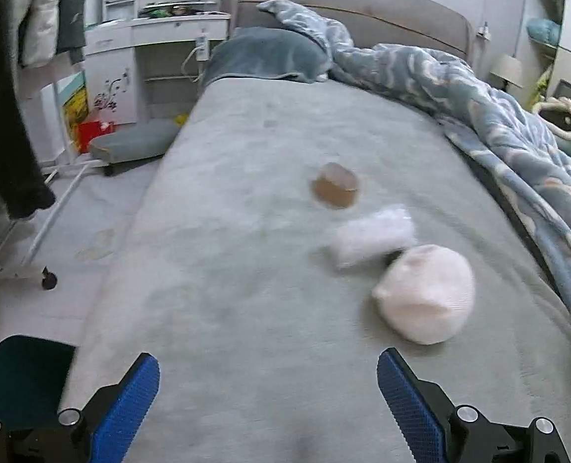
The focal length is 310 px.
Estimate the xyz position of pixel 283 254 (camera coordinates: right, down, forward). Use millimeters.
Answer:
(-2, 18, 235)

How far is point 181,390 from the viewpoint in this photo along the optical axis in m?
0.14

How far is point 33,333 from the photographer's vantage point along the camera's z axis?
54.3cm

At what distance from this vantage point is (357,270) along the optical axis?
230mm

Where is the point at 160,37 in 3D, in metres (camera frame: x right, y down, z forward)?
(-0.594, -0.994, 1.210)

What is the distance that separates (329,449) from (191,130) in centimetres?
47.8

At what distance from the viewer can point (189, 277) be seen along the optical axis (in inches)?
8.11

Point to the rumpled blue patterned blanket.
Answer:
(531, 132)

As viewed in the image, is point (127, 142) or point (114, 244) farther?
point (127, 142)

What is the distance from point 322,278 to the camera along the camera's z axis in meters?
0.22

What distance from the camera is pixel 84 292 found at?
2.223ft

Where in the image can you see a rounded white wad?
(427, 292)

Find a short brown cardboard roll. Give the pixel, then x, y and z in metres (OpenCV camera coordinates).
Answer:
(335, 185), at (0.049, -0.046, 0.297)

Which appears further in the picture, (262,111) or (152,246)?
(262,111)

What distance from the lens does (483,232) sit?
31.1 cm

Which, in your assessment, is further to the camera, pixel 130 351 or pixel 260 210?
pixel 260 210

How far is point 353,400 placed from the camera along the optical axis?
0.14 metres

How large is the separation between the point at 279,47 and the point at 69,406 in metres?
1.06

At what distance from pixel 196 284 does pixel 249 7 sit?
161.5 centimetres

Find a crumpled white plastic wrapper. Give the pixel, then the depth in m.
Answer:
[373,235], 0.216 m

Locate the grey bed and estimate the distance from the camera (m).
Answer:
(248, 310), 0.187 m

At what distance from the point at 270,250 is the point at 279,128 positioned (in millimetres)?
298
